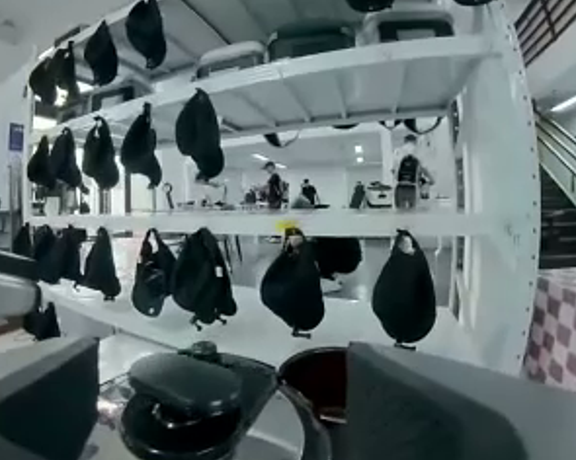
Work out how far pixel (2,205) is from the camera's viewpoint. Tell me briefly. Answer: In this image, the depth of pixel (2,205) is roughly 2.935 m.
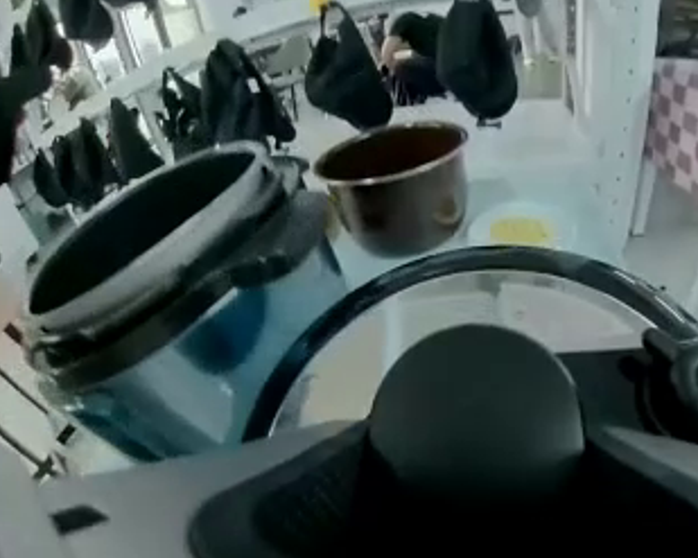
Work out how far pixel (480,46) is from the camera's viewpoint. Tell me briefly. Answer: In this image, the depth of pixel (480,46) is roughly 0.471 m.
